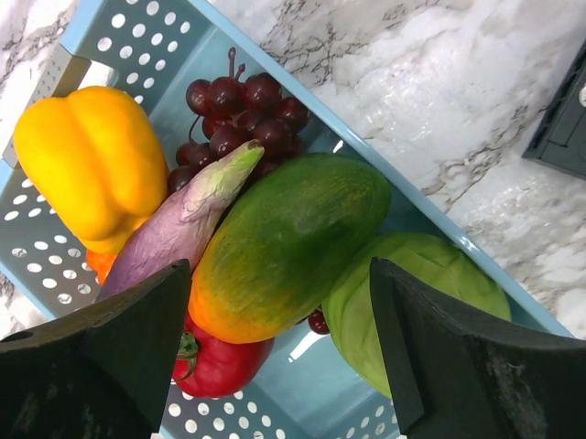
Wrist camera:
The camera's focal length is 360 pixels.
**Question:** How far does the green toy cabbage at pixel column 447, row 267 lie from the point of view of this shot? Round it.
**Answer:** 16 cm

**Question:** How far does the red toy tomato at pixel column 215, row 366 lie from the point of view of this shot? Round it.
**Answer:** 22 cm

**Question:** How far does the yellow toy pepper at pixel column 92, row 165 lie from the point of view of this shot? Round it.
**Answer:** 17 cm

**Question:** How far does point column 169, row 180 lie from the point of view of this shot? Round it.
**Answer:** 20 cm

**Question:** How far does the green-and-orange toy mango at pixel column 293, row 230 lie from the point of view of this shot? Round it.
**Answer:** 14 cm

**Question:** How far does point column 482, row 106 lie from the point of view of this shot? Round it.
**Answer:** 22 cm

